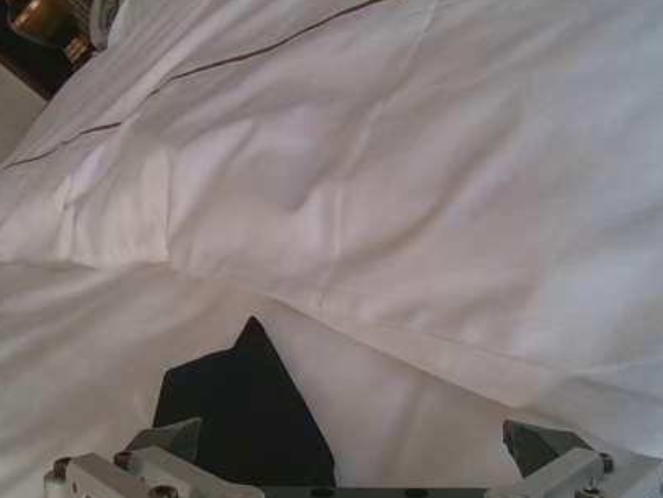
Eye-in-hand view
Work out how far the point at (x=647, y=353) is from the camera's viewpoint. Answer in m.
0.182 meters
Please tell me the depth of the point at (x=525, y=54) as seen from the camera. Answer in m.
0.259 meters
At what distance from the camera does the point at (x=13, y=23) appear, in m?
2.180 meters
